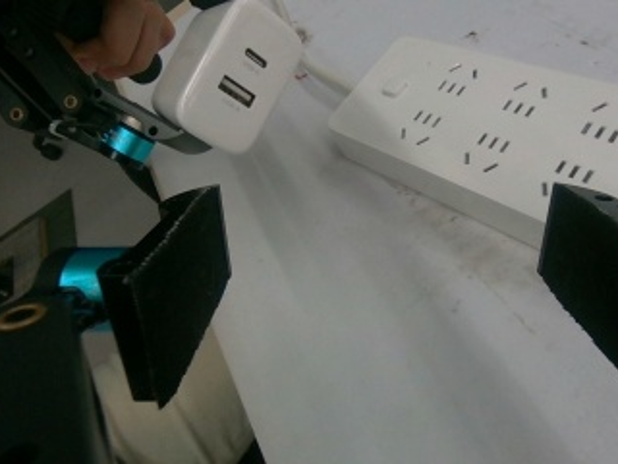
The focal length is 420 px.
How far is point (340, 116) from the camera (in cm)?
26.5
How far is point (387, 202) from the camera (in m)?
0.26
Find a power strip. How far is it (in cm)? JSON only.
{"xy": [477, 126], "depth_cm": 22.6}
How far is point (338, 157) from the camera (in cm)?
29.0
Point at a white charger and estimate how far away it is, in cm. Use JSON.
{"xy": [226, 72], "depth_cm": 13.5}
